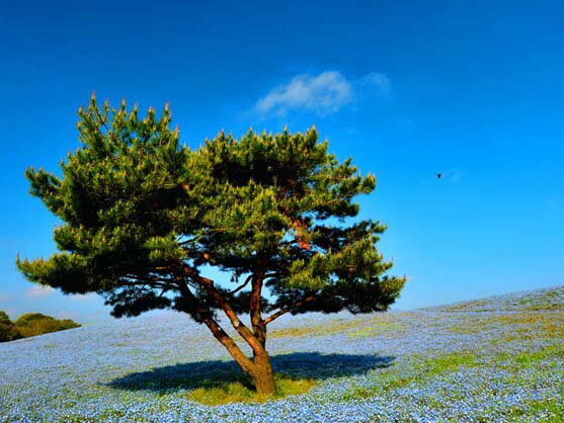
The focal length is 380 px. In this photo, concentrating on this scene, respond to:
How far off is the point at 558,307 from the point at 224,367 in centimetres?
2916

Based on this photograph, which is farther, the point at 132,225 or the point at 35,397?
the point at 35,397

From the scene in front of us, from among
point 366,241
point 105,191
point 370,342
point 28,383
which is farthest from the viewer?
point 370,342

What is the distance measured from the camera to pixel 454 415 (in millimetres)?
8634

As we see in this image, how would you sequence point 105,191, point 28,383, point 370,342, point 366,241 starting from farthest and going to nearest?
point 370,342 > point 28,383 > point 366,241 > point 105,191

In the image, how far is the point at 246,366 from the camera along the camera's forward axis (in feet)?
42.3

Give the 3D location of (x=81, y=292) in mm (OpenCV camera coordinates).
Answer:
(-6224, 2568, 11867)

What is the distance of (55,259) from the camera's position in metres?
10.4

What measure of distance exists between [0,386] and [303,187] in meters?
15.7

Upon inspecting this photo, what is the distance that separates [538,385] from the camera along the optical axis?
1060 cm

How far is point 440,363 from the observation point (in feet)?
52.5

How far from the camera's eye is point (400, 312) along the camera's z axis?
46.6 m

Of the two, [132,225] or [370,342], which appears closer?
[132,225]

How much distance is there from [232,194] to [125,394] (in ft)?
28.4

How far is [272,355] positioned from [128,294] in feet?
46.8

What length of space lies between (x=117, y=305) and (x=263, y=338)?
5907 mm

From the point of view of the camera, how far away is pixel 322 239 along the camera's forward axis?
13793 mm

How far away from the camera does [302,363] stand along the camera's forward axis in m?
20.5

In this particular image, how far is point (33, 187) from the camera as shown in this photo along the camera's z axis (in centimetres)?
1203

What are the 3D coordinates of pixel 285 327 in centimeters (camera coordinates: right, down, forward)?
(39, 1389, 4447)

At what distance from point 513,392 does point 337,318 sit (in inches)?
1510

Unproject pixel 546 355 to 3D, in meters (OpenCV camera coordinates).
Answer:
(10.83, 5.93, 14.93)
